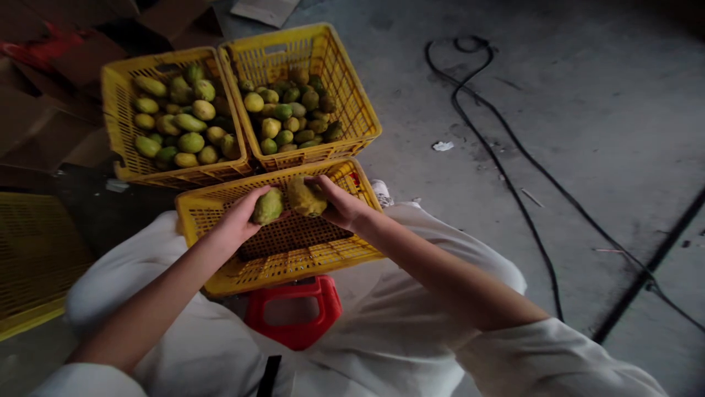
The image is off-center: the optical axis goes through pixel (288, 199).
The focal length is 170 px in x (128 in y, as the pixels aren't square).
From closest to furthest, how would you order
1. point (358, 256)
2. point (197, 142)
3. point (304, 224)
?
point (358, 256), point (197, 142), point (304, 224)

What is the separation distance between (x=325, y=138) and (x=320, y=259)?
1.823 ft

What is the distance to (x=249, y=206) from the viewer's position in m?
0.245

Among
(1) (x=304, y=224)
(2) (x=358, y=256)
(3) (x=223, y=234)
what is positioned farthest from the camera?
(1) (x=304, y=224)

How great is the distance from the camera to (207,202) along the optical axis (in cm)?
54.6

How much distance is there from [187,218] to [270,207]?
1.048 feet

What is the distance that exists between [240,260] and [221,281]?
167mm

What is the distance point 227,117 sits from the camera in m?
0.550

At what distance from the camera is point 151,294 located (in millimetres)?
201

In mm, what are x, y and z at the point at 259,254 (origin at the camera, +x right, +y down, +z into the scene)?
(-111, 282, 662)

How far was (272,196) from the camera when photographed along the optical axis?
0.869 ft

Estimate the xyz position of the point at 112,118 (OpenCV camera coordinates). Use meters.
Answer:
(-0.496, -0.299, 0.484)

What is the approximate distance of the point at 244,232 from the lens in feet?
0.800

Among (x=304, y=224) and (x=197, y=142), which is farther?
(x=304, y=224)

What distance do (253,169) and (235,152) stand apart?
0.293ft

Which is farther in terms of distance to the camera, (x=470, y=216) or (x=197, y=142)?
(x=470, y=216)

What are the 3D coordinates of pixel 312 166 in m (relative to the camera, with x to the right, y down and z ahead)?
(0.063, -0.113, 0.446)

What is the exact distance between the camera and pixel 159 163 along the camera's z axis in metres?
0.589

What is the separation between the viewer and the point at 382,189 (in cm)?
63.1

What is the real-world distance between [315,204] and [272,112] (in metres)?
0.510

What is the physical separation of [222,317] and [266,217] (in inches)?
10.78

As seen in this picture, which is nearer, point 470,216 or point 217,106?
point 217,106

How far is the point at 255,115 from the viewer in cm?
64.6
